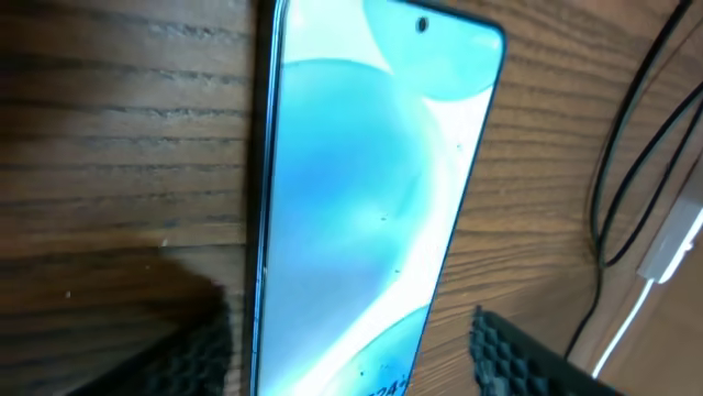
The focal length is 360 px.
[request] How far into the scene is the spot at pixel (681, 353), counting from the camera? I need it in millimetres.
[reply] 713
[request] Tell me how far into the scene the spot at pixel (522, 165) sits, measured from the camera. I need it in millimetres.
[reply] 159
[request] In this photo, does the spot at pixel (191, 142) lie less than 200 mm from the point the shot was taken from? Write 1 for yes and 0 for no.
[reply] 1
